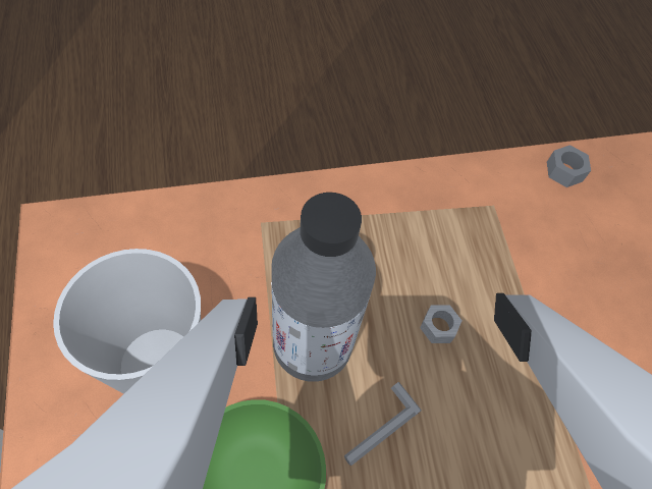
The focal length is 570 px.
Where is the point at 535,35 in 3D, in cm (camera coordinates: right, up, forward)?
(67.1, 67.0, 180.5)

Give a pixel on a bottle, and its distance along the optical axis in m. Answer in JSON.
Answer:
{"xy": [320, 288], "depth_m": 0.295}

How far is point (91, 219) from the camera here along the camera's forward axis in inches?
18.22

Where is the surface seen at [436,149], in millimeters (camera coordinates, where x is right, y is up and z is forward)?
(300, 258, 1530)

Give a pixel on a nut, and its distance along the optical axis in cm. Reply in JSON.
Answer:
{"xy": [444, 315], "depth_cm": 43.4}

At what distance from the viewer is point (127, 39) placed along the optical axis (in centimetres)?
165.7

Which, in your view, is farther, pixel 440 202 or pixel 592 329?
pixel 440 202

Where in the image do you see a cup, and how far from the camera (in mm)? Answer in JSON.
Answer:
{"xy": [125, 314], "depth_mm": 385}

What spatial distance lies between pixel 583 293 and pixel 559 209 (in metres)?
0.083

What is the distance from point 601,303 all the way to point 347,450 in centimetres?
24.0

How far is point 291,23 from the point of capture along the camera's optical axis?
1.745 metres

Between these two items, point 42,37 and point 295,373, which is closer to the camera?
point 295,373

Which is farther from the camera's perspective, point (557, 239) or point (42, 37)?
point (42, 37)

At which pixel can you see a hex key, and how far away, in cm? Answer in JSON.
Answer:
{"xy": [387, 427], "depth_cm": 38.8}

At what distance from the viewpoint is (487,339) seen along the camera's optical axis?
1.423 feet

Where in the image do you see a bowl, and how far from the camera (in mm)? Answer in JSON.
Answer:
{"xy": [265, 449], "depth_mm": 378}

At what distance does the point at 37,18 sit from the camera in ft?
5.487

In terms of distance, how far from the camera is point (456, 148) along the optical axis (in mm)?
1537

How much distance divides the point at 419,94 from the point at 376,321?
4.312 feet

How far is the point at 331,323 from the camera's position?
31.6 centimetres

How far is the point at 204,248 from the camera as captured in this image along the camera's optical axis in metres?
0.457

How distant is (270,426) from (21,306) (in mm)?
207
